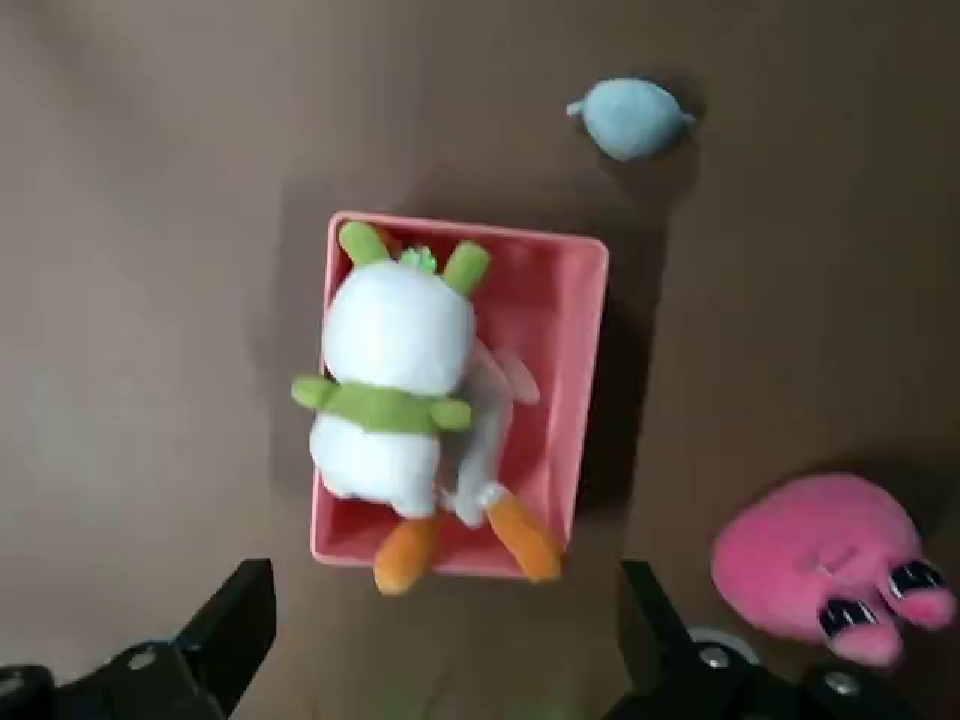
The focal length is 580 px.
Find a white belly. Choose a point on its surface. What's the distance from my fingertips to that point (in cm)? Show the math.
Where the fingertips would meet: pixel (450, 566), depth: about 15.6 cm
White belly: pixel (387, 468), depth: about 47.0 cm
Forward = object depth - fingertip depth = 47.0 - 15.6 = 31.4 cm
Right of the fingertips: about -6.8 cm
Down from the fingertips: about 3.1 cm
Total distance = sqrt(forward^2 + right^2 + down^2) = sqrt(31.4^2 + (-6.8)^2 + 3.1^2) = 32.3 cm
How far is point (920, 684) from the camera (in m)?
0.698
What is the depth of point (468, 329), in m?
0.496
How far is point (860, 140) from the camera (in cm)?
58.9
